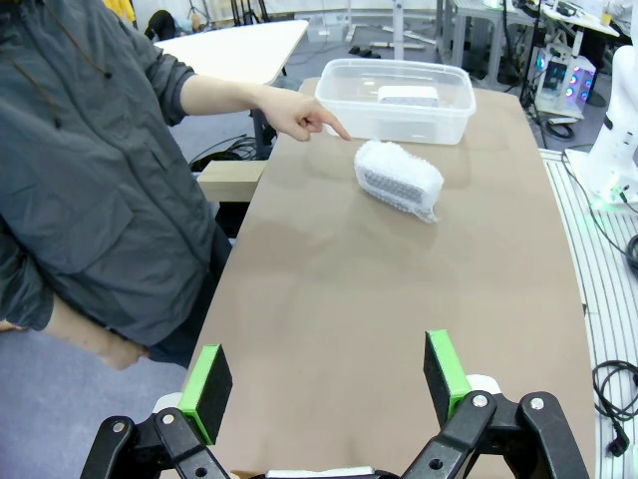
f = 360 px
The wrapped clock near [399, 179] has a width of 9.3 cm.
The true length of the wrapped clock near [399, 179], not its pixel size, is 15.7 cm.
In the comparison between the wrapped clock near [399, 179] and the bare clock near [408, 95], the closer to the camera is the wrapped clock.
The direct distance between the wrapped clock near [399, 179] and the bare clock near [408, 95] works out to 27.4 cm.
